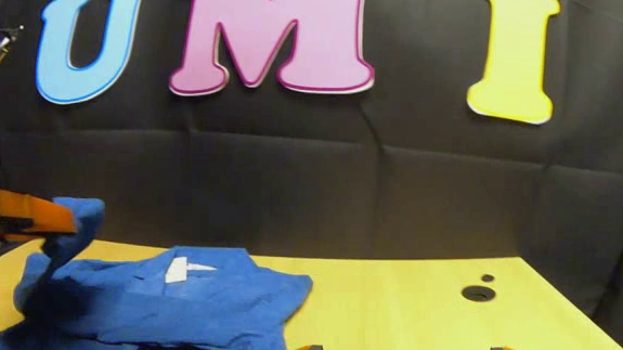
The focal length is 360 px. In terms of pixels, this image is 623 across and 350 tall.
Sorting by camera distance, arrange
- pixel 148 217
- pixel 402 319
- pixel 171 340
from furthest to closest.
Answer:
pixel 148 217
pixel 402 319
pixel 171 340

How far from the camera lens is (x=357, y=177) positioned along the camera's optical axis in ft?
1.827

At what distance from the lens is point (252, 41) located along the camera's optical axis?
0.518m

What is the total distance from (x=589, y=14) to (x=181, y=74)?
739mm

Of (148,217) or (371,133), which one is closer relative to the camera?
(371,133)

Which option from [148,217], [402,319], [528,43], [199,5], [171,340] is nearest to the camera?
[171,340]

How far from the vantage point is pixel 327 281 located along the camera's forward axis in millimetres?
505

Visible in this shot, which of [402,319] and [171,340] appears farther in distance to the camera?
[402,319]

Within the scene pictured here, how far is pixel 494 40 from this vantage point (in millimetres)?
462

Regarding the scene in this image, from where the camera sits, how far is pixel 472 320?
13.96 inches

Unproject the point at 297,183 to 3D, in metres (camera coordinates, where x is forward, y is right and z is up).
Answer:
(0.576, -0.024, -0.016)

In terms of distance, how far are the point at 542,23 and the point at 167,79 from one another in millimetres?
645

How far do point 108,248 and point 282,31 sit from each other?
1.903 ft

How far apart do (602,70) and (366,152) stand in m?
0.469

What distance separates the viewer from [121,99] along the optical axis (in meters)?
0.575

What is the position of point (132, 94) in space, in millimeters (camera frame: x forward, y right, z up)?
(570, -341, 170)

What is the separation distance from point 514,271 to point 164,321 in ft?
1.723

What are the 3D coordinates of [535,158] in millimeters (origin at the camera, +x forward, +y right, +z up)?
(494, 370, 39)

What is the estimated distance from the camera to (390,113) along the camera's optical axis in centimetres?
51.9

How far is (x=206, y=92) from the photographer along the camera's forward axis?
1.811 feet

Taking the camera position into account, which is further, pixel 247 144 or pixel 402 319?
pixel 247 144

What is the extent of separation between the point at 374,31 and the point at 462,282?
458 mm

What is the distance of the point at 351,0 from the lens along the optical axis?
1.574 ft
